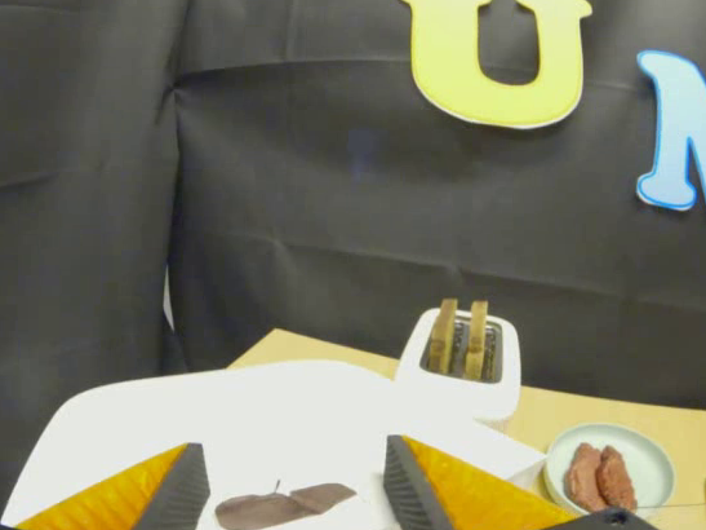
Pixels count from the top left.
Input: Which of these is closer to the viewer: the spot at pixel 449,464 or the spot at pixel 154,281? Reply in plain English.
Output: The spot at pixel 449,464, I think.
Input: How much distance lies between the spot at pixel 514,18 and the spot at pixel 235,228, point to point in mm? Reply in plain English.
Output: 752 millimeters
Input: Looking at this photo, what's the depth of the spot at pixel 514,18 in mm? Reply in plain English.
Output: It's 576 millimeters away.
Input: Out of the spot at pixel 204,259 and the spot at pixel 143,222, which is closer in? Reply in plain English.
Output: Looks like the spot at pixel 143,222.
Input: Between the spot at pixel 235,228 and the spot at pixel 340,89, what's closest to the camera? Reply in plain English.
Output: The spot at pixel 340,89 is nearer the lens.
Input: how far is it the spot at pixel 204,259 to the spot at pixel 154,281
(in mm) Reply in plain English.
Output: Estimated: 137 millimeters.
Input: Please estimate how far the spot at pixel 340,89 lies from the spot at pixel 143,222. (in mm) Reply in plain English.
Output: Straight line: 508 millimeters.
